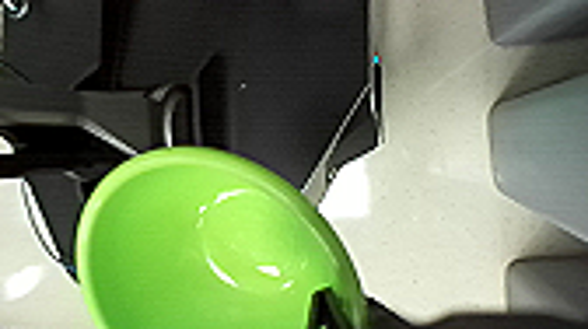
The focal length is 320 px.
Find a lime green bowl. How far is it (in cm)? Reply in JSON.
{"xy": [211, 250], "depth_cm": 16.7}
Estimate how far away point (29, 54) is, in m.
0.550
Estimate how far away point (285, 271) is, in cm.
16.1
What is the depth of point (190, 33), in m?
0.499
